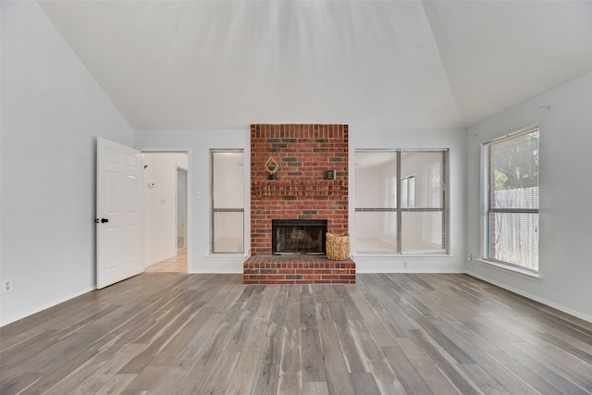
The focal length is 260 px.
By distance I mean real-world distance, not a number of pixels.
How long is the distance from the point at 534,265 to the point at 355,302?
2.31 metres

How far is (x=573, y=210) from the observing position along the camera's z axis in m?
2.71

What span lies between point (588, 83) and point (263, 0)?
3475 mm

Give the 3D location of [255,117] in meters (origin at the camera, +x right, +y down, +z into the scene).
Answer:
(-0.66, -1.32, 4.20)

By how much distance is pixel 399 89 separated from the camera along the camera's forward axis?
380cm

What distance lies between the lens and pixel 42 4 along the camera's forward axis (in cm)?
279

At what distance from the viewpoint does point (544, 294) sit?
2.98 metres

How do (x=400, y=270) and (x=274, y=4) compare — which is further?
(x=400, y=270)

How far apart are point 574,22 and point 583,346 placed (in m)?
2.78

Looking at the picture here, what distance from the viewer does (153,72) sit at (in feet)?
11.7

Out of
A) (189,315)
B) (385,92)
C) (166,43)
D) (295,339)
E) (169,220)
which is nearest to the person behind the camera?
(295,339)

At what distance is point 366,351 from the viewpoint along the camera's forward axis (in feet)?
6.56

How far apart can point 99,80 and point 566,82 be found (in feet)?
18.9

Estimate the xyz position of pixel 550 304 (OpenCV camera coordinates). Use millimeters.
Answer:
(2874, 1210, 2891)

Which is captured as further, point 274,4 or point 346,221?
point 346,221

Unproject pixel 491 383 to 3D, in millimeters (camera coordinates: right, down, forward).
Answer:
(1265, 1202, 1657)

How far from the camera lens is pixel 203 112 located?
13.5 feet

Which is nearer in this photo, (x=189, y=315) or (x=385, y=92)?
(x=189, y=315)

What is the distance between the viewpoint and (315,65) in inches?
138

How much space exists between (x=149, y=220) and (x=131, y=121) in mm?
1786

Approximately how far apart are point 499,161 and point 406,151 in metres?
1.31

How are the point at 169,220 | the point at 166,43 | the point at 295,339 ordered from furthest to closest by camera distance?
the point at 169,220 → the point at 166,43 → the point at 295,339

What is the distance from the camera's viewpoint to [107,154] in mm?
3668
